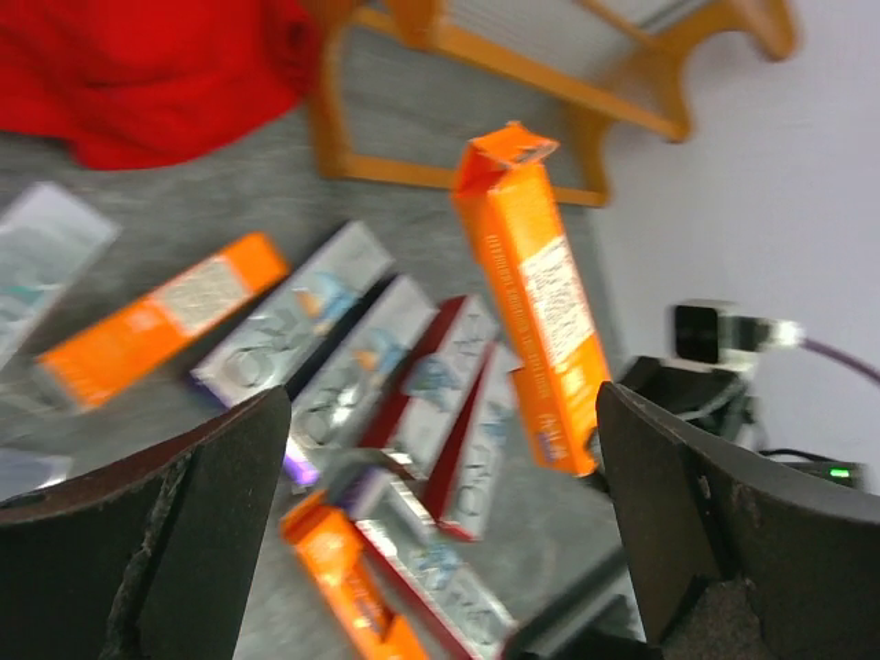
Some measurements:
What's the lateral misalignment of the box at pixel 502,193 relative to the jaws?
Right by 0.025 m.
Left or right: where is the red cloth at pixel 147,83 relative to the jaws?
Left.
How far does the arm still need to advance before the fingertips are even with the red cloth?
0.282 m.
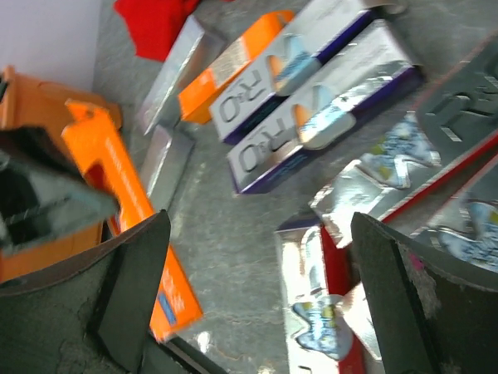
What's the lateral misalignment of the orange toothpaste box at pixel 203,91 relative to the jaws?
Left by 0.068 m.
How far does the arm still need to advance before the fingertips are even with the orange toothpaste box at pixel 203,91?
0.244 m.
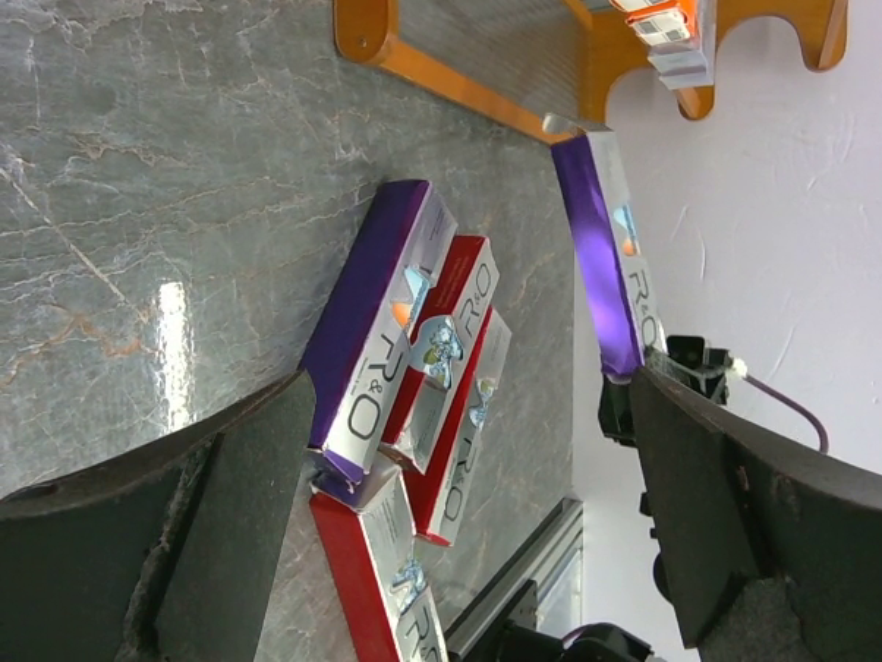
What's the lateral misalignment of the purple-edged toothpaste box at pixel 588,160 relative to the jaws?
Right by 0.084 m.
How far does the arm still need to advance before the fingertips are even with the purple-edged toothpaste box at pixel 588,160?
0.276 m.
